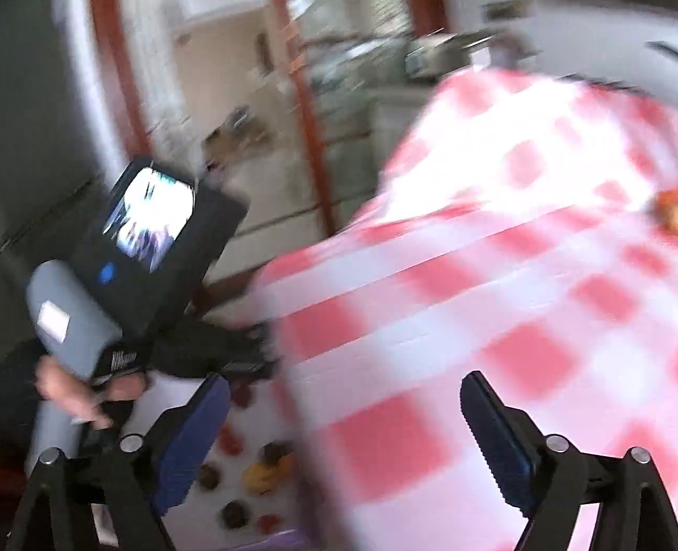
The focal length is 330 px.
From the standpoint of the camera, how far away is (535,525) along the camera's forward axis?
0.130 ft

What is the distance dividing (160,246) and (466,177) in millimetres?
344

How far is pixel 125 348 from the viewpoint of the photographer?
126 mm

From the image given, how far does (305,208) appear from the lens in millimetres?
2282

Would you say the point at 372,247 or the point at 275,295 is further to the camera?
the point at 372,247

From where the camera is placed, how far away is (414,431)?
0.174 m

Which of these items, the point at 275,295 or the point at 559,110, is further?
the point at 559,110

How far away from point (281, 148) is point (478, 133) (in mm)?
2477

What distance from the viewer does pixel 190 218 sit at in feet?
0.489

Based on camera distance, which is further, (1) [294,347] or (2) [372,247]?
(2) [372,247]

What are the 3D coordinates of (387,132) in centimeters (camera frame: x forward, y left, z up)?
(123.4, -19.8, 58.7)

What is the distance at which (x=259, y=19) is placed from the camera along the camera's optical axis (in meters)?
2.017

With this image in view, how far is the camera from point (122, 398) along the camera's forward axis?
12.2 centimetres

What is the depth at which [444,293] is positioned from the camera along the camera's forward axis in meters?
0.270

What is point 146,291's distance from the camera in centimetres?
13.8

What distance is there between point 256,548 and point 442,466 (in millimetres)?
202

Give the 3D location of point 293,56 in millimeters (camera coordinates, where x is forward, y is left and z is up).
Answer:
(1192, 203, 972)

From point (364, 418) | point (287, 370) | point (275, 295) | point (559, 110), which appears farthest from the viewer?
point (559, 110)

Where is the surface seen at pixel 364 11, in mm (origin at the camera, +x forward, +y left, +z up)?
(1209, -119, 1307)

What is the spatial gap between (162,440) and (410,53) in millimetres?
1597

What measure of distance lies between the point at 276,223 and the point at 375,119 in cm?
110.0

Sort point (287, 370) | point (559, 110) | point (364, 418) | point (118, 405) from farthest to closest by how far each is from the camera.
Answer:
point (559, 110) > point (287, 370) > point (364, 418) > point (118, 405)

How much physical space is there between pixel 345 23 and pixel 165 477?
1.723 metres
